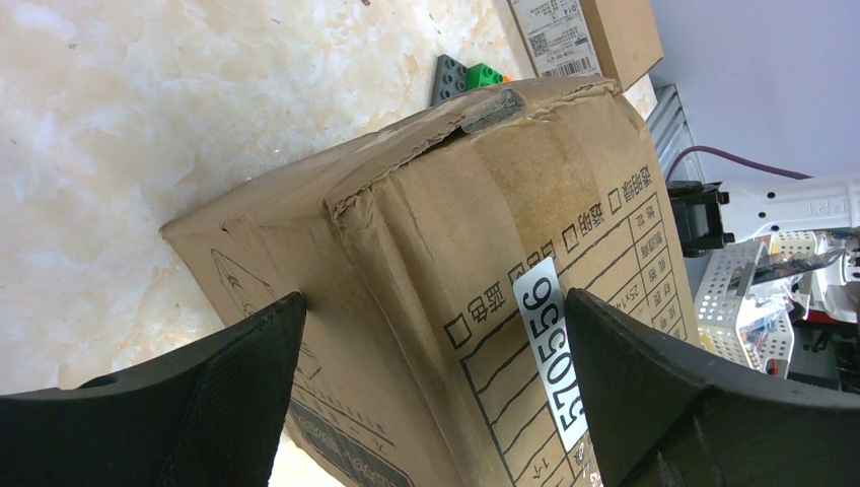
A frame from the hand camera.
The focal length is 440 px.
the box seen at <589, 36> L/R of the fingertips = right
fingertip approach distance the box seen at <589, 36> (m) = 0.375
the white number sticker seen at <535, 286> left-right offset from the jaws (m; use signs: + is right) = 0.032
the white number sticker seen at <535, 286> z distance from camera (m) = 0.141
